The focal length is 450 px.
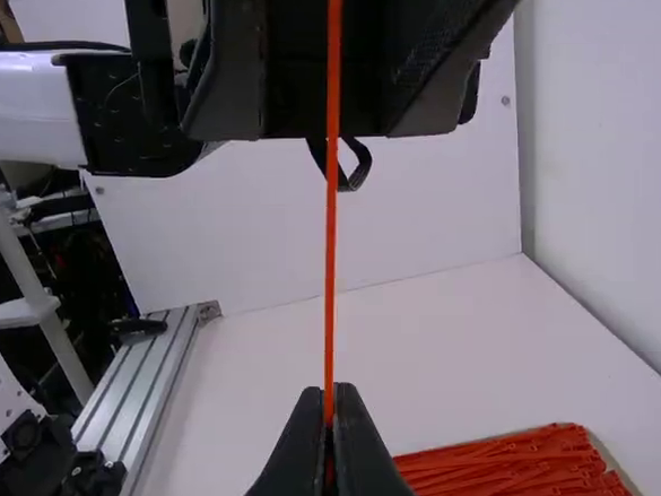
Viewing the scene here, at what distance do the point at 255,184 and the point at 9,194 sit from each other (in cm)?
65.8

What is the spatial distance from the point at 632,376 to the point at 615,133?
31.8cm

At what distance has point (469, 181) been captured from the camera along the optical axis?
2.711 feet

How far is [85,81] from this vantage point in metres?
0.199

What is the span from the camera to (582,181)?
2.232 feet

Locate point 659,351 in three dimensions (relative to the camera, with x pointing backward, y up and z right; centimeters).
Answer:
(-57.6, -13.7, 43.2)

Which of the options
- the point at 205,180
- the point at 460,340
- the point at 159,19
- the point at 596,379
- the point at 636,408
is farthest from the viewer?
the point at 205,180

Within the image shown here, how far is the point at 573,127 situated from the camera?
0.677 meters

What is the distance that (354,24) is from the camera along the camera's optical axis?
10.8 cm

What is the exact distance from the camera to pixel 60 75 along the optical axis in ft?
0.653

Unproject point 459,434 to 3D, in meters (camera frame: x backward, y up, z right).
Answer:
(-0.526, -0.222, 0.153)

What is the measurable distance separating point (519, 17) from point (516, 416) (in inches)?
24.44

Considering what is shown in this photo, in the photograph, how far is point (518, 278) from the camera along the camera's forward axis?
0.811m

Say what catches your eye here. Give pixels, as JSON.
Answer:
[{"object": "ties", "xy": [522, 467]}, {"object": "red strap", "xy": [332, 197]}]

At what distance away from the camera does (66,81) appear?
0.199 metres

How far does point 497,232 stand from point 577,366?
13.35 inches

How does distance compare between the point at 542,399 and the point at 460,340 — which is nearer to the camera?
the point at 542,399

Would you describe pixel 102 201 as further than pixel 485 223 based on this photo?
No
